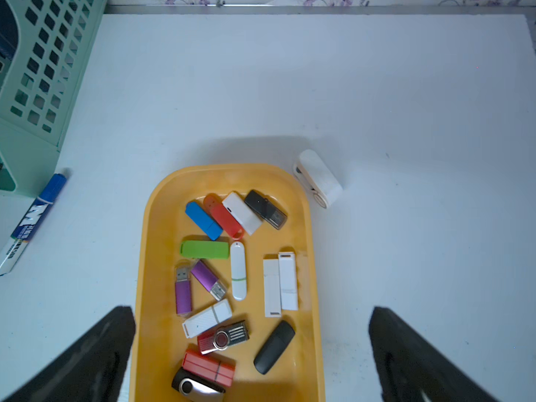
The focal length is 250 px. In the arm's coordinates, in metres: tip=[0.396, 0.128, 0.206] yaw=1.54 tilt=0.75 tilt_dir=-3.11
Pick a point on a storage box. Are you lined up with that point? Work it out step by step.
Storage box: at (292, 382)
Where the gripper would land if it went straight down: (255, 279)
Gap right in the picture ≈ 0.038 m
Gap up in the picture ≈ -0.095 m
Picture right, in the arm's axes = (cos(yaw), sin(yaw)) = (cos(1.54), sin(1.54)) = (0.031, 1.000)
Picture up, in the arm's axes = (-sin(yaw), cos(yaw)) = (-1.000, 0.031)
Move = gap right * picture right + gap up * picture up = 0.038 * (0.031, 1.000) + (-0.095) * (-1.000, 0.031) = (0.096, 0.035) m
Target = tip + move = (0.396, 0.128) + (0.096, 0.035) = (0.492, 0.163) m
Distance to move = sqrt(0.096^2 + 0.035^2) = 0.102 m
Lined up (within 0.02 m)? 0.102 >= 0.02, so no
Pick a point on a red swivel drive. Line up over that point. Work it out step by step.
Red swivel drive: at (220, 215)
Where the gripper would land if it went straight down: (255, 279)
Gap right in the picture ≈ -0.039 m
Gap up in the picture ≈ 0.067 m
Picture right, in the arm's axes = (cos(yaw), sin(yaw)) = (cos(1.54), sin(1.54)) = (0.031, 1.000)
Picture up, in the arm's axes = (-sin(yaw), cos(yaw)) = (-1.000, 0.031)
Move = gap right * picture right + gap up * picture up = -0.039 * (0.031, 1.000) + 0.067 * (-1.000, 0.031) = (-0.068, -0.037) m
Target = tip + move = (0.396, 0.128) + (-0.068, -0.037) = (0.328, 0.091) m
Distance to move = sqrt((-0.068)^2 + (-0.037)^2) = 0.077 m
Lined up before moving (within 0.02 m)? 0.077 >= 0.02, so no
